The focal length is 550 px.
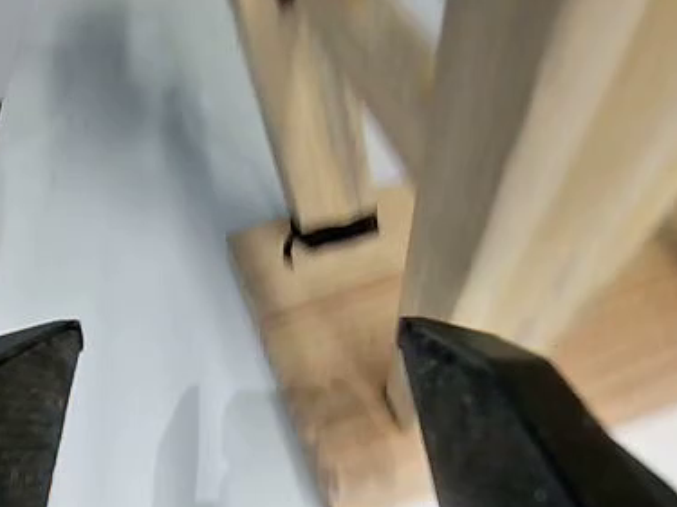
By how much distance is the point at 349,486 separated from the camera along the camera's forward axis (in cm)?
17.2

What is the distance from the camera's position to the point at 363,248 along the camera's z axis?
0.24m

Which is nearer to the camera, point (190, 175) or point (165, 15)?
point (190, 175)

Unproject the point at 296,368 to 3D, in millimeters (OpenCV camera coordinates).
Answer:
(-15, 43, 200)

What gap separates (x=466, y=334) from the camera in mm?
92

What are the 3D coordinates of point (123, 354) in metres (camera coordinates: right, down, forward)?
(-0.092, 0.043, 0.222)

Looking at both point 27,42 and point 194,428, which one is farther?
point 27,42

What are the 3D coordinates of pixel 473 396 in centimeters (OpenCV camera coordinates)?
(1.8, 1.9, 7.5)

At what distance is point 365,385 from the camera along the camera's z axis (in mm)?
195

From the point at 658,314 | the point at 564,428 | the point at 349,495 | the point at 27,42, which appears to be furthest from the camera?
the point at 27,42

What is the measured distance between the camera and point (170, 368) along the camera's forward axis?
21.7 cm

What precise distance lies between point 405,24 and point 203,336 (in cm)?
14.4

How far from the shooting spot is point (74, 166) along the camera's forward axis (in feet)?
1.03

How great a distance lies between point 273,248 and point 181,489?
109 mm

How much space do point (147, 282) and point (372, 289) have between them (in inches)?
4.22

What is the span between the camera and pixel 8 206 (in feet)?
0.96

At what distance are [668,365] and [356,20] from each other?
16.7 centimetres

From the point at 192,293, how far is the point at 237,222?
48mm

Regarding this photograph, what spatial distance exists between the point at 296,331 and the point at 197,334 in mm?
48

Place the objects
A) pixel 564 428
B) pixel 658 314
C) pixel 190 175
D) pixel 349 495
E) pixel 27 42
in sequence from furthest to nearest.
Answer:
pixel 27 42 > pixel 190 175 > pixel 658 314 > pixel 349 495 > pixel 564 428

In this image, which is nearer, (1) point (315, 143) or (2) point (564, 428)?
(2) point (564, 428)

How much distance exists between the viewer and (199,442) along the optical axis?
0.20 m

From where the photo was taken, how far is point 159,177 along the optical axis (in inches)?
11.98
